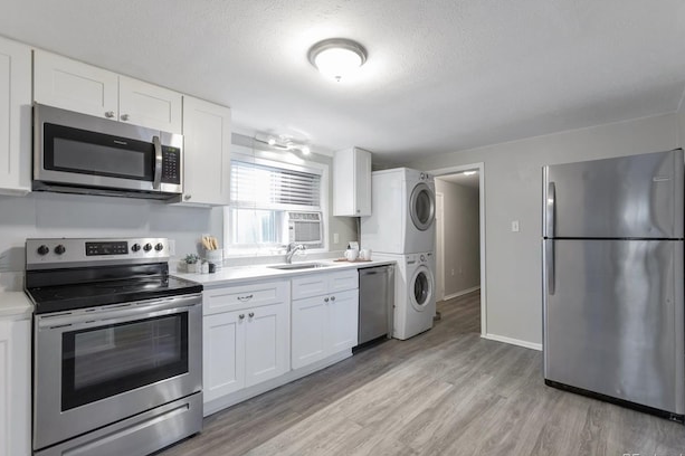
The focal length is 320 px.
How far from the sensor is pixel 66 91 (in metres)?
1.83

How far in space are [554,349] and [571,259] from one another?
72 centimetres

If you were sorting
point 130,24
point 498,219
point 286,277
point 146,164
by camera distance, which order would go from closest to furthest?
point 130,24, point 146,164, point 286,277, point 498,219

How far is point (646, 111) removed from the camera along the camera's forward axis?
2760 millimetres

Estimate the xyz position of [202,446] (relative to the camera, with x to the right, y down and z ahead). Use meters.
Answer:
(-0.82, 1.27, 1.86)

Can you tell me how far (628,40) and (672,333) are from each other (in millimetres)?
1822

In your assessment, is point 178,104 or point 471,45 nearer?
point 471,45

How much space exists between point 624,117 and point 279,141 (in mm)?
3161

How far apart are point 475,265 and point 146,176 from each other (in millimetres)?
6305

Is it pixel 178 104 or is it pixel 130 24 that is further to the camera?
pixel 178 104

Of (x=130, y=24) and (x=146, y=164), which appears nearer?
(x=130, y=24)

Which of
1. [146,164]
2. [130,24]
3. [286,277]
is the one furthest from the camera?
[286,277]

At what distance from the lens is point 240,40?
5.59ft

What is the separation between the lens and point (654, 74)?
213 centimetres

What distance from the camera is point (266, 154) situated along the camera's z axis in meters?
3.31

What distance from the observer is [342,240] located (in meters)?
4.17

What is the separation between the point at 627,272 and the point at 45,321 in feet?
11.3

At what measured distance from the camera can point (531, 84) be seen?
2.24m

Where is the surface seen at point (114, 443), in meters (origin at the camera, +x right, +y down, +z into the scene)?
(-1.17, 1.11, 1.64)

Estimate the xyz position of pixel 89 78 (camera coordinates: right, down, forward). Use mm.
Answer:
(-1512, -892, 1916)

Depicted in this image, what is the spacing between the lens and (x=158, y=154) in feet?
6.87

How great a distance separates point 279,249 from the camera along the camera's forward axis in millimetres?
3416

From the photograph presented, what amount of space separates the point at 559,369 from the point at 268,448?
2229 mm
